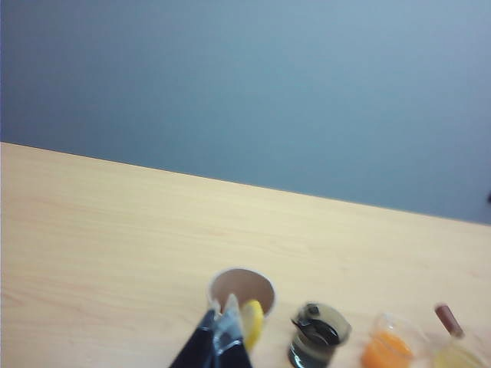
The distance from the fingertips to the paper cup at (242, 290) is 0.31 meters.
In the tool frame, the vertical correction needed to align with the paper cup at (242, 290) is 0.22 meters down.
